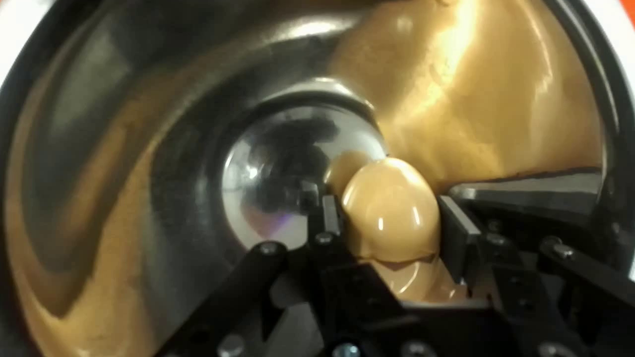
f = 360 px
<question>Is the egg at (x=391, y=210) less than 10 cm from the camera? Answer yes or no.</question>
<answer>No</answer>
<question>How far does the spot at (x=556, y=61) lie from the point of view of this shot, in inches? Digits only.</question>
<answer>4.5</answer>
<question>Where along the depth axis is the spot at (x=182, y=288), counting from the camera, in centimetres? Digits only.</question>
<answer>14.7</answer>
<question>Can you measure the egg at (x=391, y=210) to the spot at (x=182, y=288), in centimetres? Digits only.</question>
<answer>9.0</answer>
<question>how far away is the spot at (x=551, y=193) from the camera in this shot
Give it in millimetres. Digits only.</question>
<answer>131</answer>
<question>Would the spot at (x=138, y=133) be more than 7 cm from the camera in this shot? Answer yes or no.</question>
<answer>Yes</answer>
